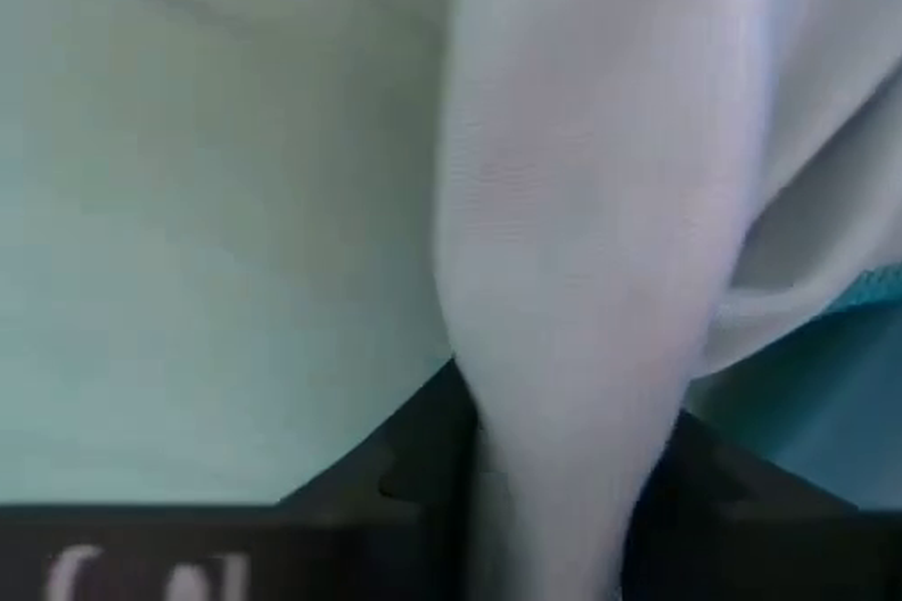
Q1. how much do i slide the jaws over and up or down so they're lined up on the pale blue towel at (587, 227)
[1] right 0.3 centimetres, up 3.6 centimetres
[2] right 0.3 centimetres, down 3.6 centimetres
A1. 1

